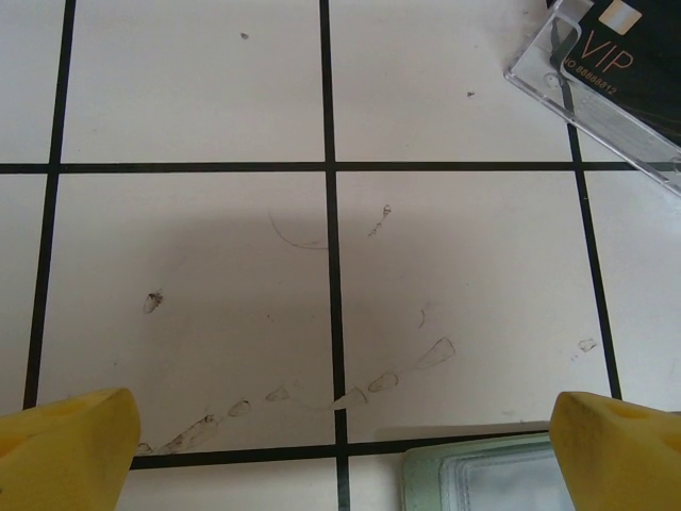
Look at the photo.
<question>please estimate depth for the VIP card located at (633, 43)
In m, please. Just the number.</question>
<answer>0.153</answer>
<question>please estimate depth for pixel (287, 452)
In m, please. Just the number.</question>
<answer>0.137</answer>
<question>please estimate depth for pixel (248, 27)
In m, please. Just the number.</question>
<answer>0.168</answer>
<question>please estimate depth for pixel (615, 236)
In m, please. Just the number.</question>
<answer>0.163</answer>
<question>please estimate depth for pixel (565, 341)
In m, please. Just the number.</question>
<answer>0.152</answer>
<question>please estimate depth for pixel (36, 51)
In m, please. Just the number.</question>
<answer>0.159</answer>
